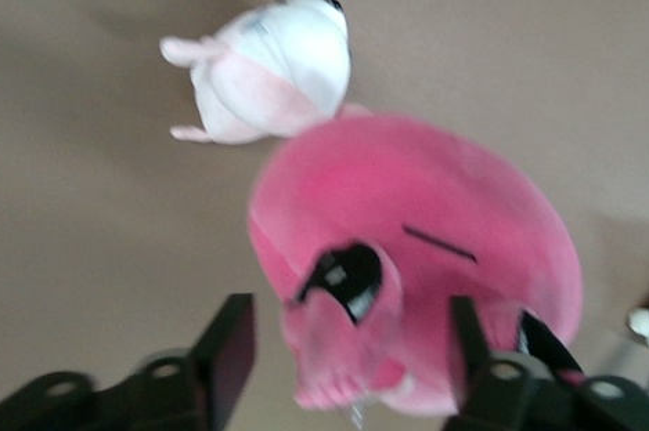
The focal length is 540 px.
if the hand moves 0.71 in straight ahead, does it still fall short of the pink toy @ (384, 216)
(yes/no) yes
In this wrist-cam shot, is the pink toy @ (384, 216) on the left or the right side of the fingers? That's right.
